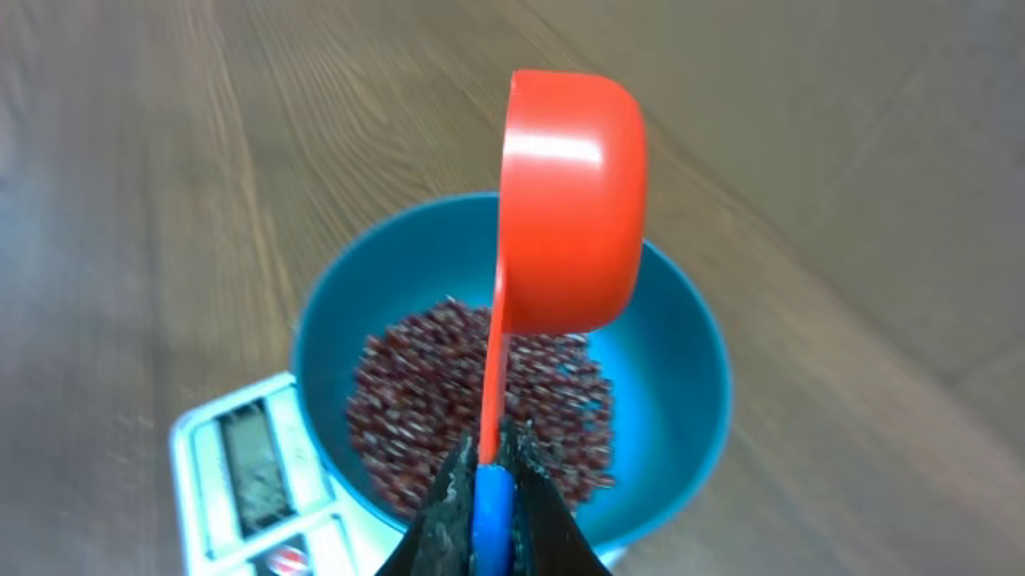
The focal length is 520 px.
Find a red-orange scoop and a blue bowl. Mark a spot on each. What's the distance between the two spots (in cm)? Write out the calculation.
Red-orange scoop: at (574, 157), depth ≈ 10.0 cm
Blue bowl: at (422, 256), depth ≈ 25.9 cm
Offset across the image ≈ 5.6 cm
Depth offset = 25.9 − 10.0 = 15.9 cm
Straight-line distance = √(offset across the image² + depth offset²) = √(5.6² + 15.9²) = 16.9 cm
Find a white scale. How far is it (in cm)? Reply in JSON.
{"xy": [273, 519], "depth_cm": 22.7}
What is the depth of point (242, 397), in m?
0.265
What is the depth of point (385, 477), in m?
0.207
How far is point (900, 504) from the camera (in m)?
0.284
